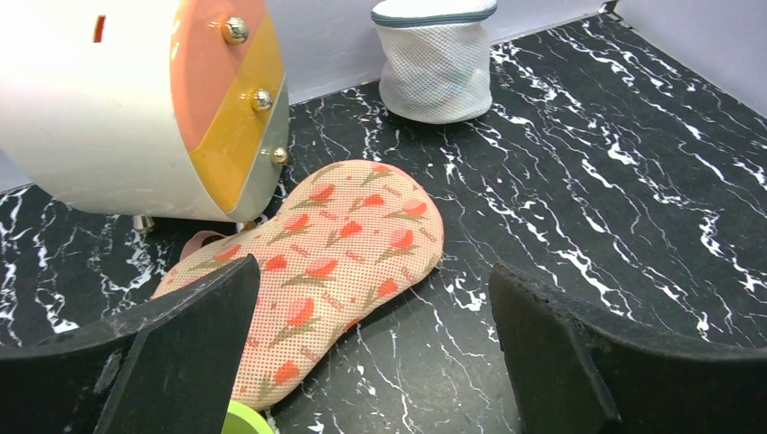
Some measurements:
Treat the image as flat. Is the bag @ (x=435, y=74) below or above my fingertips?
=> Above.
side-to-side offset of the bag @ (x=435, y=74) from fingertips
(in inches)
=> Right 2.7 in.
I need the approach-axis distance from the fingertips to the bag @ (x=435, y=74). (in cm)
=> 35.2 cm.
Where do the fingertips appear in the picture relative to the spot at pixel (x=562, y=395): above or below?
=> Above.
